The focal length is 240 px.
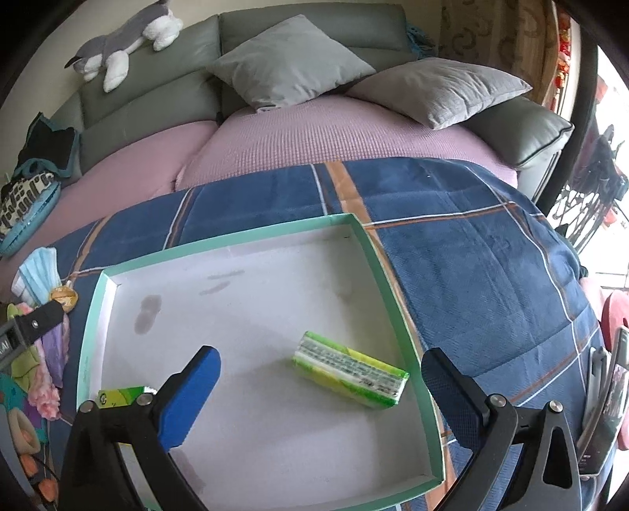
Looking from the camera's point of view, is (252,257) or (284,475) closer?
(284,475)

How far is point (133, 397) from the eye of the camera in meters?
0.13

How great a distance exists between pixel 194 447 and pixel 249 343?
98 mm

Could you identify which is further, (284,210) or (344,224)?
(284,210)

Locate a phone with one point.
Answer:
(613,397)

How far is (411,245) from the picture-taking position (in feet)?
0.74

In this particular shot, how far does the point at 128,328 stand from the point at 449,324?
302mm

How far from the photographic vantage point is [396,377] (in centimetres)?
11.7

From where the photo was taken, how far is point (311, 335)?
0.13 meters

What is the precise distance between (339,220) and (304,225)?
3.4 cm

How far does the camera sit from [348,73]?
1.725 feet

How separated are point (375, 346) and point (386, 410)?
0.163ft

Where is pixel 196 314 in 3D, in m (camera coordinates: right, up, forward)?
(-0.109, -0.033, 0.196)

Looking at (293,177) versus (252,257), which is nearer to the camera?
(252,257)

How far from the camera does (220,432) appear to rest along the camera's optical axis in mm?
140

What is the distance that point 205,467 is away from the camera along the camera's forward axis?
12.2 cm

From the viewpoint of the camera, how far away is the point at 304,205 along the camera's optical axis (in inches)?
10.85

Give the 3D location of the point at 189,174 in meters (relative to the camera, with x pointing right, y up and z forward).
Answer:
(-0.257, 0.205, 0.399)
